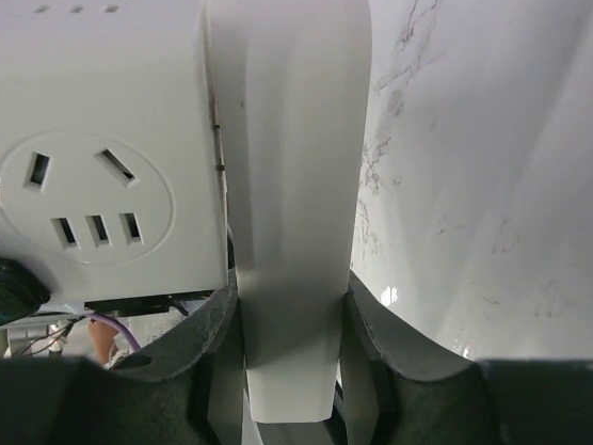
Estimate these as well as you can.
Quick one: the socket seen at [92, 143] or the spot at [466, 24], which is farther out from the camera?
spot at [466, 24]
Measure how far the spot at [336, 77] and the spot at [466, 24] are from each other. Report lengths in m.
0.108
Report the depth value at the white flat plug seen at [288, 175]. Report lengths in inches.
3.6
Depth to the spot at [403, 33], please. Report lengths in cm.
19.2
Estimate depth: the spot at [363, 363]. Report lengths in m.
0.088
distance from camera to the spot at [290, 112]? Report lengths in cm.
8.2
